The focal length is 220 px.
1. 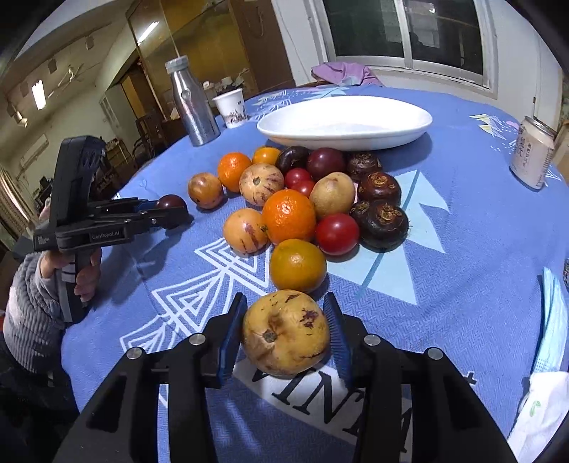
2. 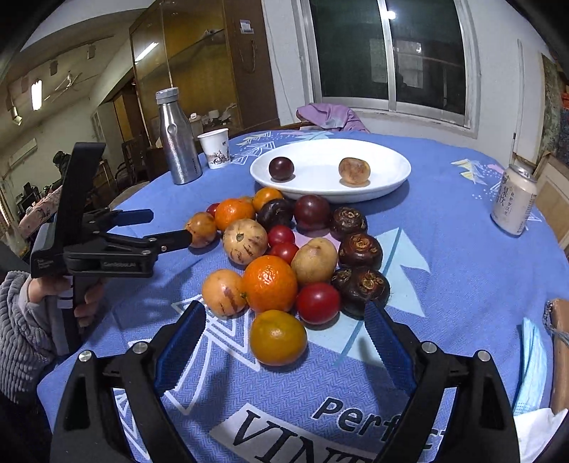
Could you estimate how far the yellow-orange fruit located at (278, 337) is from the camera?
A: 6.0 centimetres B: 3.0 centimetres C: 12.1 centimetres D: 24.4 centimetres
C
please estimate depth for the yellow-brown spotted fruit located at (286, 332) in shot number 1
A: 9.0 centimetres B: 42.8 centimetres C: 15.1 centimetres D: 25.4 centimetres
A
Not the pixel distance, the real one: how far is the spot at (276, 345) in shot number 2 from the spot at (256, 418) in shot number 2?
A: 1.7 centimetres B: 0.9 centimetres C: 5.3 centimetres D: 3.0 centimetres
C
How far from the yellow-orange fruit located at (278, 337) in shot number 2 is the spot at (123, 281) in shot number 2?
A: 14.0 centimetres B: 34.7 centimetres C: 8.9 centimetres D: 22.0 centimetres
D
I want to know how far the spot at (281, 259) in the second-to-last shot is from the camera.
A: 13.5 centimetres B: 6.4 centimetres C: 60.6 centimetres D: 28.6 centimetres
A
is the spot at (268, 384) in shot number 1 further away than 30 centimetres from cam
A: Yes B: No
B
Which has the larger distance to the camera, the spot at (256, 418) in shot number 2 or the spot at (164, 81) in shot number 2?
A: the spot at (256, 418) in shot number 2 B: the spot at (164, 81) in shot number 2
B
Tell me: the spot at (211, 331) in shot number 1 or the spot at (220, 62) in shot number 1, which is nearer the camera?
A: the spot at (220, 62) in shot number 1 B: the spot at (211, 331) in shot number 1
B
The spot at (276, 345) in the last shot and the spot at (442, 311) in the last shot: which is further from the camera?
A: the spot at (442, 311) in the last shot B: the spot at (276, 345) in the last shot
A
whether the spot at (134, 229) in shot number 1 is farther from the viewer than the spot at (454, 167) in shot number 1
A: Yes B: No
B
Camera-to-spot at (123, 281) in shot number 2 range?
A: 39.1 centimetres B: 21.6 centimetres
B
